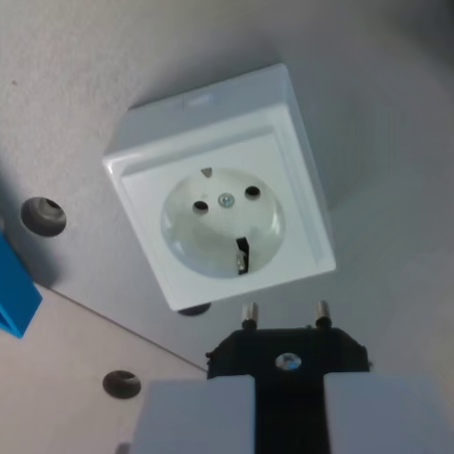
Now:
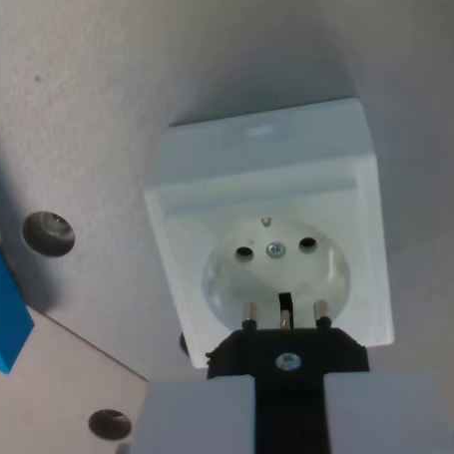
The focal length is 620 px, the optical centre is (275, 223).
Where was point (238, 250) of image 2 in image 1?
[195, 205]
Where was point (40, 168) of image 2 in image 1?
[27, 159]
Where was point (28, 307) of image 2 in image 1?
[35, 284]
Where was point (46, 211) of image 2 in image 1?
[39, 196]
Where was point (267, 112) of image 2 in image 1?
[210, 85]
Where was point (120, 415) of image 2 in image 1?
[130, 377]
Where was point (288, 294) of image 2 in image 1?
[244, 239]
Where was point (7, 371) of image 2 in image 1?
[20, 336]
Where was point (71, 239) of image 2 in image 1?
[63, 220]
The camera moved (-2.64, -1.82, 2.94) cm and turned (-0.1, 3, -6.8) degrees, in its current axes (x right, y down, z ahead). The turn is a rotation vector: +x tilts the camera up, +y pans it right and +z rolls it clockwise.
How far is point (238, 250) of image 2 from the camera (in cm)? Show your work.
Same point in image 1: (195, 205)
Lens distortion: small
Corrected for the turn = (195, 205) rotated by (0.1, -3, 6.8) degrees = (165, 192)
Parallax in x = 165 - 238 = -73 px
Pixels from centre = 165 - 275 = -110 px
Depth = (focal length × move right - pixels from centre × move ahead) / parallax = (620 × (-2.64) - (-110) × 2.94) / (-73) = (-1636.8 - (-323.4)) / (-73) = -1313.4 / (-73) = 18.0 cm
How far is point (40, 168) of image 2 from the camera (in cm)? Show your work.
Same point in image 1: (27, 159)
Lens distortion: small
Corrected for the turn = (27, 159) rotated by (0.1, -3, 6.8) degrees = (-2, 125)
Parallax in y = 125 - 168 = -43 px
Pixels from centre = 125 - 223 = -98 px
Depth = (focal length × move down - pixels from centre × move ahead) / parallax = (620 × (-1.82) - (-98) × 2.94) / (-43) = (-1128.4 - (-288.12)) / (-43) = -840.28 / (-43) = 19.5 cm
